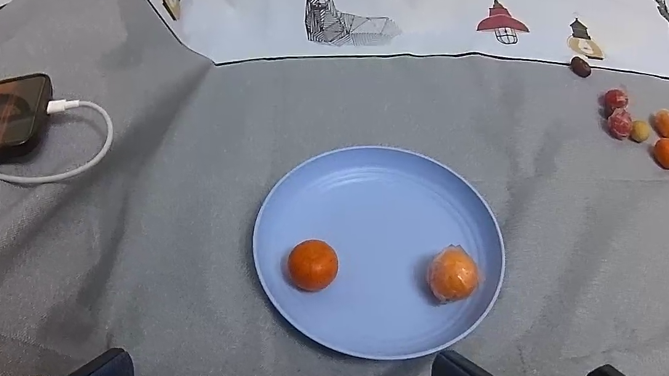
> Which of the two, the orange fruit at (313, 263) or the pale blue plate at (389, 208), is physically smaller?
the orange fruit
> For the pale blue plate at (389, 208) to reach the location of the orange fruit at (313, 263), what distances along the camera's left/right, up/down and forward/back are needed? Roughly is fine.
left 7 cm; down 5 cm; back 5 cm
